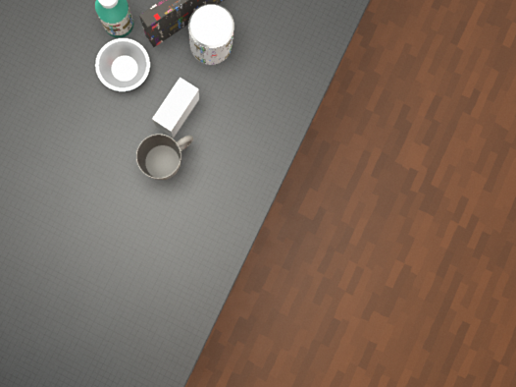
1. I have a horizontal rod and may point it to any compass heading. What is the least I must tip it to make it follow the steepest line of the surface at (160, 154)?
0 deg.
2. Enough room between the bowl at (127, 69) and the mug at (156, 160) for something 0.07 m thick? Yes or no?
Yes.
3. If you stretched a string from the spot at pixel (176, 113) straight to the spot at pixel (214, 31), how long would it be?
0.15 m.
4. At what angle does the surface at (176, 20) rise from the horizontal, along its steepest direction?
90 deg.
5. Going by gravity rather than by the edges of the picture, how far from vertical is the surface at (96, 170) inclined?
90 deg.
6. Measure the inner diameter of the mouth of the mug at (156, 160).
0.07 m.
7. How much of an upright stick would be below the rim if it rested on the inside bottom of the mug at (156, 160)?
0.09 m.
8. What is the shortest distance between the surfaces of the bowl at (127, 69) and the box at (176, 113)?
0.06 m.
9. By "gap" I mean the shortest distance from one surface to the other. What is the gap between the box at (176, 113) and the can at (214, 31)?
0.06 m.
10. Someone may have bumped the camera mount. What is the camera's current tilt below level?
84 deg.
